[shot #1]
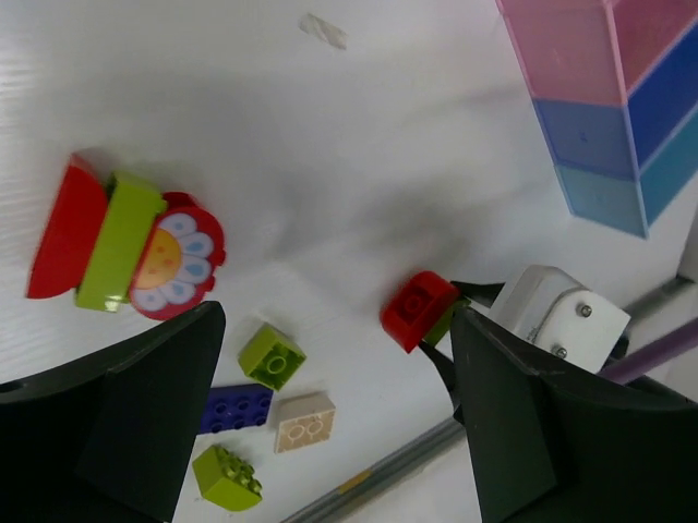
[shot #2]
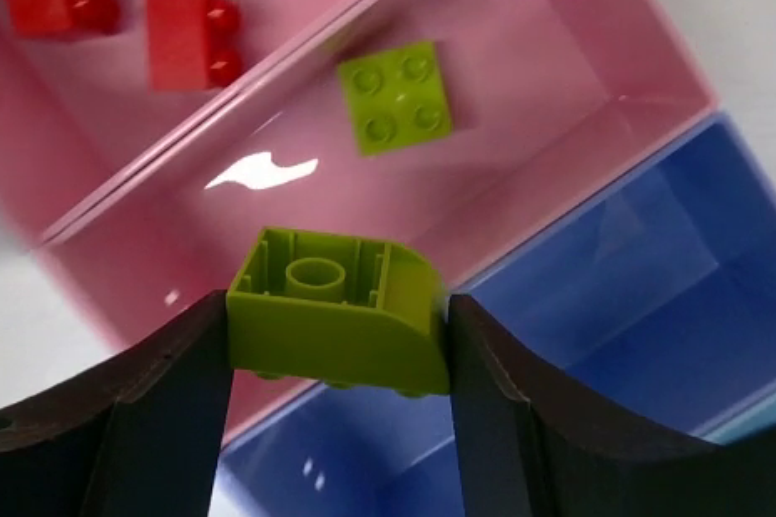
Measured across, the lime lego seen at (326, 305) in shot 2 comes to 4.4 cm.
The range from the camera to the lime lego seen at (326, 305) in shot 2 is 13.0 cm.
